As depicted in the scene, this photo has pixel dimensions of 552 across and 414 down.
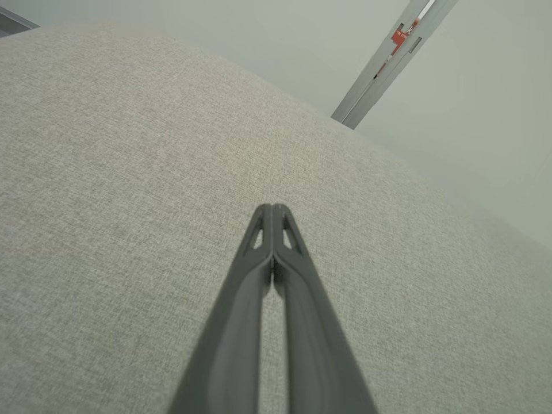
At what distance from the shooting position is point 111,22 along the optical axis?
33.4 cm

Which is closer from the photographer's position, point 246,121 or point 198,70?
point 246,121

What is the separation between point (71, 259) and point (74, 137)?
9.5cm

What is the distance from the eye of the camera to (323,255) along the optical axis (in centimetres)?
22.2

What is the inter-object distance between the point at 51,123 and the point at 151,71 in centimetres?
12.9

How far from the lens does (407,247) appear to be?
0.277 meters

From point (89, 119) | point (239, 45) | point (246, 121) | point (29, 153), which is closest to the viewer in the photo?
point (29, 153)

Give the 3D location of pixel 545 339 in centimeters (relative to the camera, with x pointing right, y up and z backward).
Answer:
(28.1, -13.9, -29.5)

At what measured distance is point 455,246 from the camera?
0.322m

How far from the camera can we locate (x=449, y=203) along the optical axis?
1.310 feet

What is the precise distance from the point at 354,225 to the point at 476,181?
0.690 m

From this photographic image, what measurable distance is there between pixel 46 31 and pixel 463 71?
74.1cm

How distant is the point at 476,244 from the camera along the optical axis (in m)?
0.352

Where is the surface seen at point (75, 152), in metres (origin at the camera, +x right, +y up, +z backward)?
(-0.135, 0.037, -0.180)

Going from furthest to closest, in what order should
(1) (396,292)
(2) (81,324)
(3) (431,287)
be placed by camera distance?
(3) (431,287) → (1) (396,292) → (2) (81,324)

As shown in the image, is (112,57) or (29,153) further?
(112,57)

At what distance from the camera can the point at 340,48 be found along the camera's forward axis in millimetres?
627

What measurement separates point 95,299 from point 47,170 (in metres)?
0.089

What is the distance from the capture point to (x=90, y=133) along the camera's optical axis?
19.5cm

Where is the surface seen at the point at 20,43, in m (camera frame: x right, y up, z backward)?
(-0.239, 0.153, -0.236)

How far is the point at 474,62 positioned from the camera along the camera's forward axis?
592 mm

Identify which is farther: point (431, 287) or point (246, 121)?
point (246, 121)

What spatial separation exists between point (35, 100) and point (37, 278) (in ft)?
0.473
